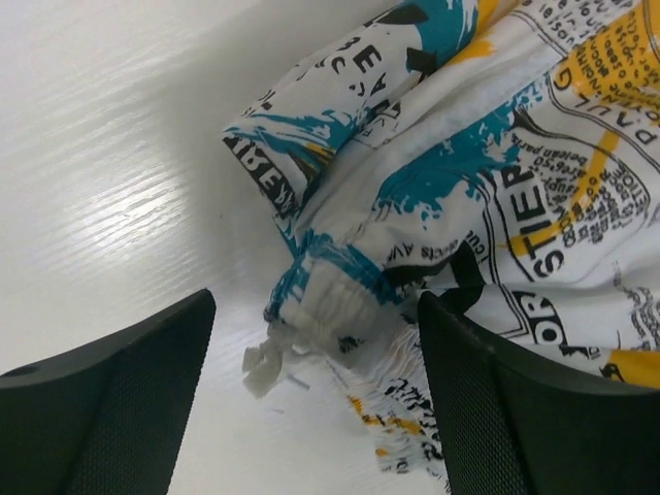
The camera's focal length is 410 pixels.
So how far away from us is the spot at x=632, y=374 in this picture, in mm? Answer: 159 millimetres.
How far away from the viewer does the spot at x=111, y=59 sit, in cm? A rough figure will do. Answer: 14 centimetres.
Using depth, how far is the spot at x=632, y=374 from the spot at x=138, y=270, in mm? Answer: 206 millimetres.
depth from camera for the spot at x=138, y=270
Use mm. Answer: 172 millimetres.
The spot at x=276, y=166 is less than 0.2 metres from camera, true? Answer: Yes.
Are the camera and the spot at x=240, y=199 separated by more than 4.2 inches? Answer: Yes.
